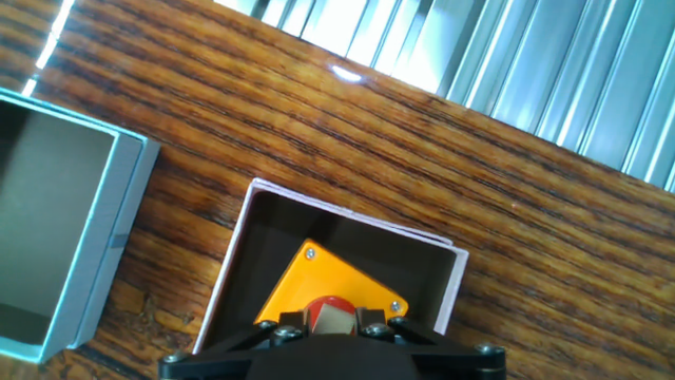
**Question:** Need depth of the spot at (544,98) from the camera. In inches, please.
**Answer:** 15.4 inches

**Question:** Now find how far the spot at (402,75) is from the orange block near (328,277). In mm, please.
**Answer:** 179 millimetres

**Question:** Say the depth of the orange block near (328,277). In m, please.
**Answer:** 0.303 metres

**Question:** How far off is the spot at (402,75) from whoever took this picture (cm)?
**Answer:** 38.6 centimetres

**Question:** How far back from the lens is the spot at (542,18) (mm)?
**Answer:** 395 millimetres

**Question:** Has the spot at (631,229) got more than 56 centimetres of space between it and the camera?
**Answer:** no

